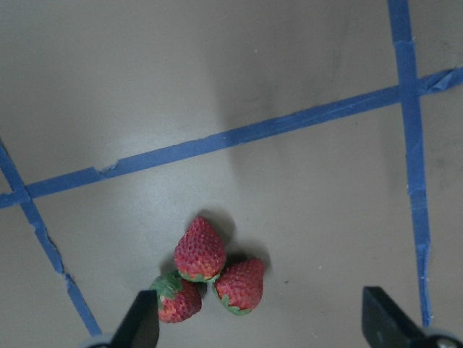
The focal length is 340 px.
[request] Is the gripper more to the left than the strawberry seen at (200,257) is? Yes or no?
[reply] No
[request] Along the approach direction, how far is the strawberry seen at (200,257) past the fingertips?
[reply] 3.8 centimeters
